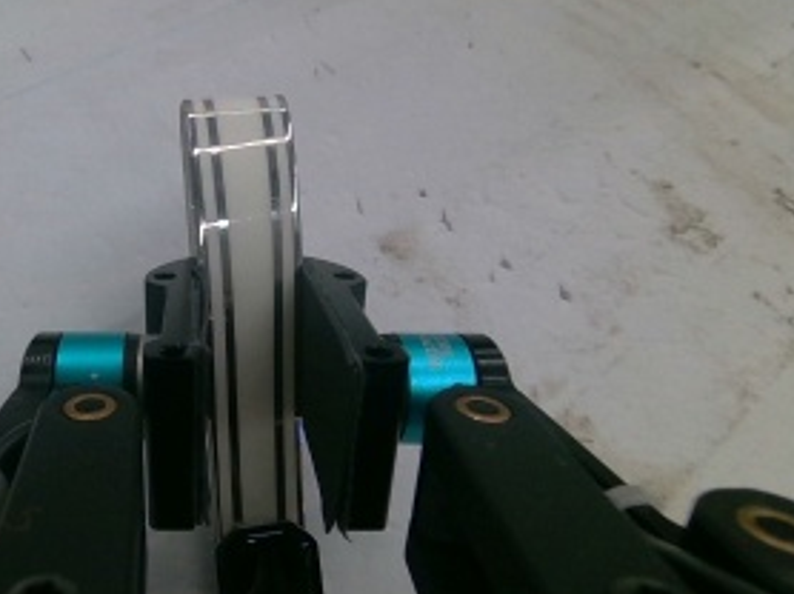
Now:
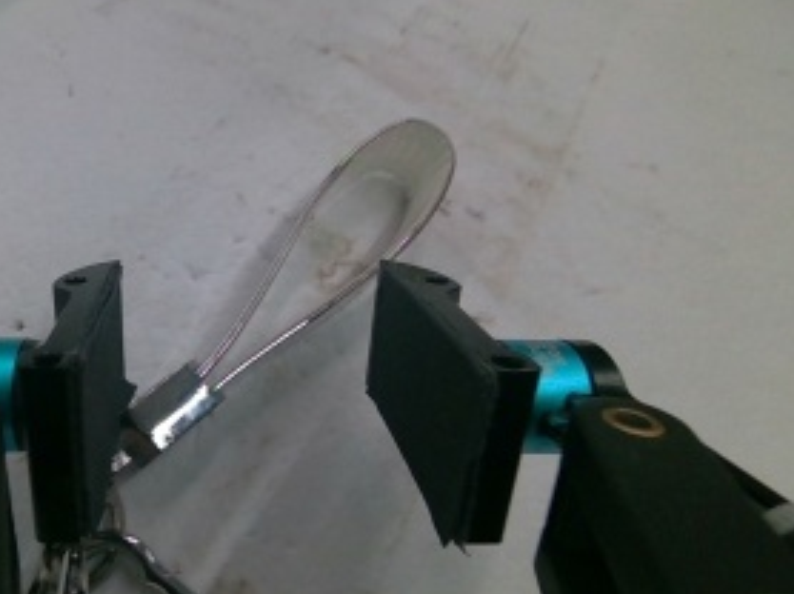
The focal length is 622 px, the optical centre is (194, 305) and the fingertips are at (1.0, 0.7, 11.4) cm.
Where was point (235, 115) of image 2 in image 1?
[609, 94]
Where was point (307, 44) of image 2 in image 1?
[679, 56]
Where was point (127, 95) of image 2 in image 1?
[517, 58]
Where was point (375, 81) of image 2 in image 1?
[742, 98]
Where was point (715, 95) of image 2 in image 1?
out of view
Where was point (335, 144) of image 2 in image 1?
[696, 137]
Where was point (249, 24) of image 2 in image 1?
[627, 29]
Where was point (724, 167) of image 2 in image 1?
out of view
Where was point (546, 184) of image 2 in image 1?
out of view
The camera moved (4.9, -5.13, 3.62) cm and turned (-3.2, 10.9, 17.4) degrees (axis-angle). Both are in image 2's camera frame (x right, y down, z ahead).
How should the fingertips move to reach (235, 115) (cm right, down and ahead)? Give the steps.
In image 1: (609, 94)
Lens distortion: small
Corrected for the turn = (609, 94) rotated by (3.2, -10.9, -17.4) degrees = (386, -15)
Disparity in x = 386 − 235 = 151 px
Pixels from centre = 386 − 194 = 192 px
Depth = (focal length × move right − pixels from centre × move ahead) / disparity = (622 × 4.9 − 192 × 3.62) / 151 = (3047.8 − 695.04) / 151 = 2352.76 / 151 = 15.6 cm
Right of the camera = (x − centre x) × depth / focal length = (235 − 194) × 15.6 / 622 = 1.0 cm
Down from the camera = (y − centre y) × depth / focal length = (115 − 305) × 15.6 / 622 = -4.8 cm
Offset = (right, down, depth) − fingertips = (1.0, -4.8, 15.6) − (1.0, 0.7, 11.4) = (0.0, -5.5, 4.2) cm
If I closed now, would that point be between the fingertips? no
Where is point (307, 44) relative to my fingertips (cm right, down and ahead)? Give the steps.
In image 1: (679, 56)
Lens distortion: small
Corrected for the turn = (679, 56) rotated by (3.2, -10.9, -17.4) degrees = (434, -63)
Disparity in x = 434 − 307 = 127 px
Pixels from centre = 434 − 194 = 240 px
Depth = (focal length × move right − pixels from centre × move ahead) / disparity = (622 × 4.9 − 240 × 3.62) / 127 = (3047.8 − 868.8) / 127 = 2179 / 127 = 17.2 cm
Right of the camera = (x − centre x) × depth / focal length = (307 − 194) × 17.2 / 622 = 3.1 cm
Down from the camera = (y − centre y) × depth / focal length = (44 − 305) × 17.2 / 622 = -7.2 cm
Offset = (right, down, depth) − fingertips = (3.1, -7.2, 17.2) − (1.0, 0.7, 11.4) = (2.1, -7.9, 5.8) cm
If I closed now, would that point be between the fingertips? no
